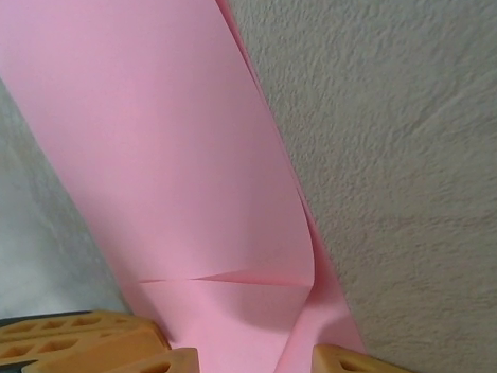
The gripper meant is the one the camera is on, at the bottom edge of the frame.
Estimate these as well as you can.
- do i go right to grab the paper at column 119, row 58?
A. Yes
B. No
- B.
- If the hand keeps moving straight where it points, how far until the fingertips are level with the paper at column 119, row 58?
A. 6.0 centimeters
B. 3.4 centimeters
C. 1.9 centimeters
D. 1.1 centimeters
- B.
